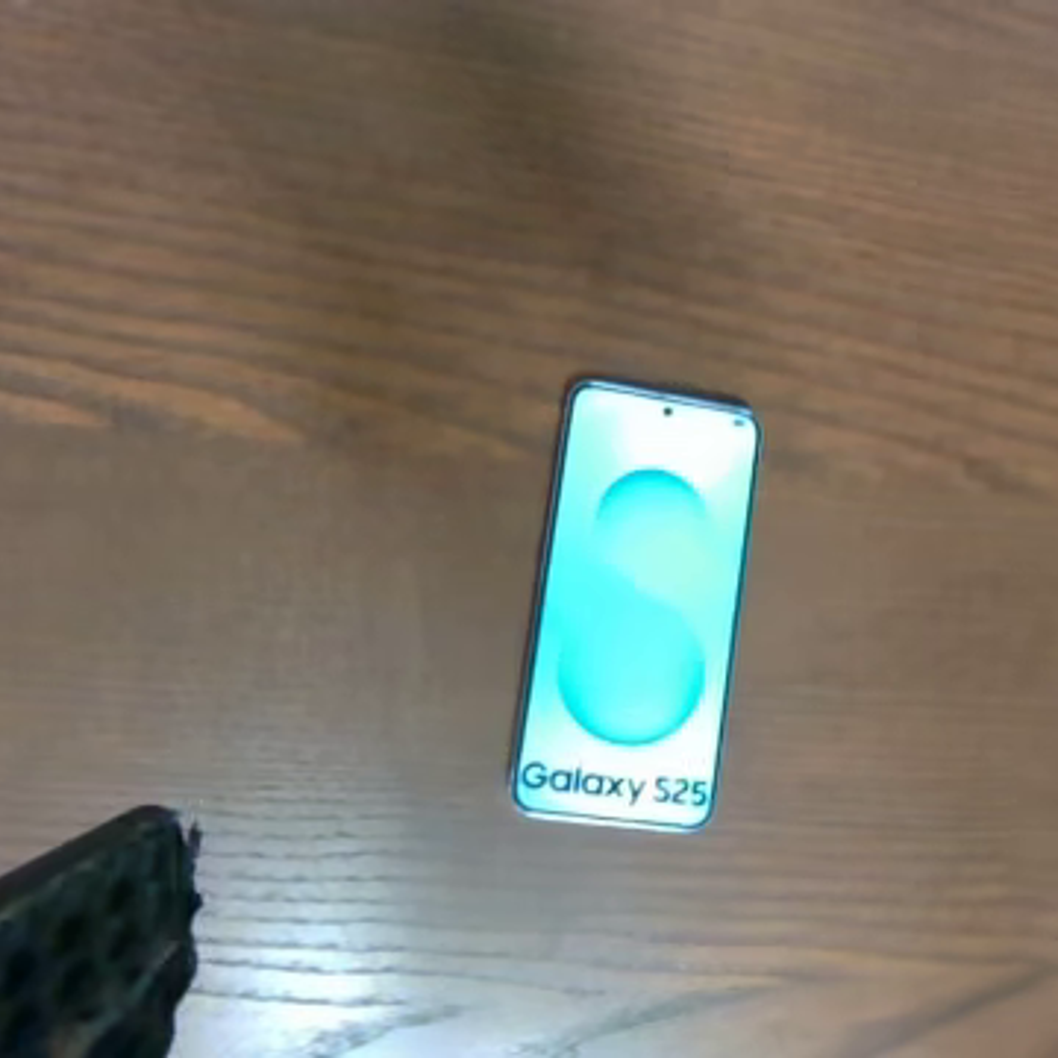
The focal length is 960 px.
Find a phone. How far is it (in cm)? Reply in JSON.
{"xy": [656, 445], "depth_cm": 33.1}
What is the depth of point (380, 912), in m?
0.307
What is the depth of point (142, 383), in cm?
30.1
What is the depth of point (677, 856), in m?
0.330
